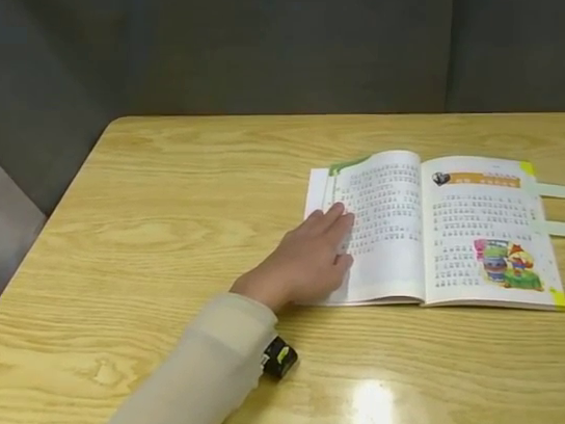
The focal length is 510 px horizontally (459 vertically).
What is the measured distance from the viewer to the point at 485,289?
48.5cm

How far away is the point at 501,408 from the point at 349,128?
421 millimetres

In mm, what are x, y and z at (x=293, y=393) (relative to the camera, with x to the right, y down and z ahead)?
(12, 184, 491)

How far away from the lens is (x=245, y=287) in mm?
464

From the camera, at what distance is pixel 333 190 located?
629 millimetres

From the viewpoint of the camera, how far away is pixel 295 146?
702 millimetres

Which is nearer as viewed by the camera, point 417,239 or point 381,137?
point 417,239

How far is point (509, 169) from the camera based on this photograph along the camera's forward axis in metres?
0.58

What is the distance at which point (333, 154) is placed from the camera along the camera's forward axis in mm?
668

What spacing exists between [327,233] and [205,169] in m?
0.25

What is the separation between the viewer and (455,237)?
52.4 centimetres

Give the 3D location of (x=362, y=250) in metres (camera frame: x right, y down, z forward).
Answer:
(0.087, 0.045, 0.547)

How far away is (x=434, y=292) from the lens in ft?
1.64

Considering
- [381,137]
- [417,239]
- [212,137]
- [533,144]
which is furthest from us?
[212,137]

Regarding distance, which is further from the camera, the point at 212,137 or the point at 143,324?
the point at 212,137

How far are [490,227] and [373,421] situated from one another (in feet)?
0.79

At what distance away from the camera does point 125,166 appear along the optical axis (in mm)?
749

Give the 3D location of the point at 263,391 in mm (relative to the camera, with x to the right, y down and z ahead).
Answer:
(-15, 185, 502)

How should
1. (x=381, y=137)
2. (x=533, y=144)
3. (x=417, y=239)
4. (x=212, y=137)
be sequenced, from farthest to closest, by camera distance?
(x=212, y=137), (x=381, y=137), (x=533, y=144), (x=417, y=239)

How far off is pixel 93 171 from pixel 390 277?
46.5cm

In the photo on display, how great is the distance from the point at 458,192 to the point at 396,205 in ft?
0.24

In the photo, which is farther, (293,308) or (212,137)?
(212,137)

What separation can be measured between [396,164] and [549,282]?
0.22 meters
